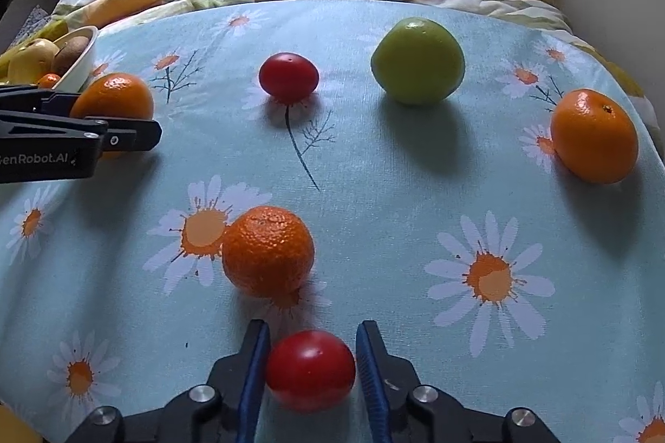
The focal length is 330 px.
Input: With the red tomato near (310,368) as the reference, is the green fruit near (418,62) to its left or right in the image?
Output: right
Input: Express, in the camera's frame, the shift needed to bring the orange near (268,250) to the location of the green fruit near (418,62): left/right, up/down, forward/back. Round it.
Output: right: 7 cm; up: 9 cm; forward: 3 cm
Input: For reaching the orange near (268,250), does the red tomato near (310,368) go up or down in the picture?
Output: up
